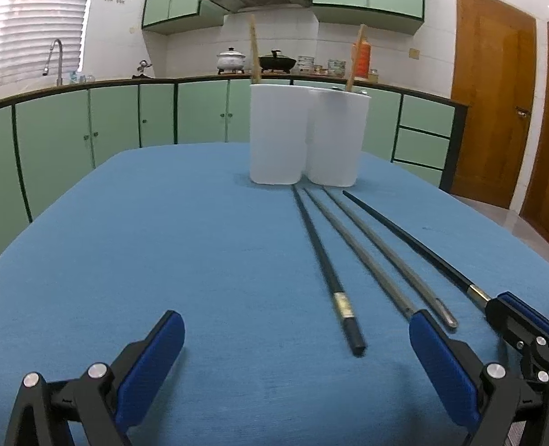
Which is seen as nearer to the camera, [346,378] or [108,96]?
[346,378]

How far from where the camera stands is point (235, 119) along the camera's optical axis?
1.922 metres

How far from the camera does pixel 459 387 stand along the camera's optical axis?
0.058m

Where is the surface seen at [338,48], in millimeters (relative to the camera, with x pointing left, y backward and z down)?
(-503, -1951, -1485)

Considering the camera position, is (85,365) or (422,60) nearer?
(85,365)

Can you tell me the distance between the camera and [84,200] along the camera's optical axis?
0.930 feet

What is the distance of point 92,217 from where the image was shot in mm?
242

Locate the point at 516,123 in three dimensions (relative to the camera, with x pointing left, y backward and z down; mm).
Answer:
(-2170, -1665, -969)

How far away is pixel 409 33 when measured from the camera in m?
1.669

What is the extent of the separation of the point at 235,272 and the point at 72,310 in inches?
4.36

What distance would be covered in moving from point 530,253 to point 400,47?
7.573 feet

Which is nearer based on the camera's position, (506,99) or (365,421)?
(365,421)

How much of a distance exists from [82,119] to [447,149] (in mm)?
2241

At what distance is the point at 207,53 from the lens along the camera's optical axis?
7.423 feet

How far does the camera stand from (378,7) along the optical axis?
1374mm

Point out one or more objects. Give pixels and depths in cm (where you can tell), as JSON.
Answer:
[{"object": "chopstick", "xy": [408, 240], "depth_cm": 22.2}, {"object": "wooden stick", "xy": [255, 59]}, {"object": "blue tablecloth", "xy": [205, 258], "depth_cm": 18.8}]

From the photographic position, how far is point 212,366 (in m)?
0.110

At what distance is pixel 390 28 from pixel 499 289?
7.775ft
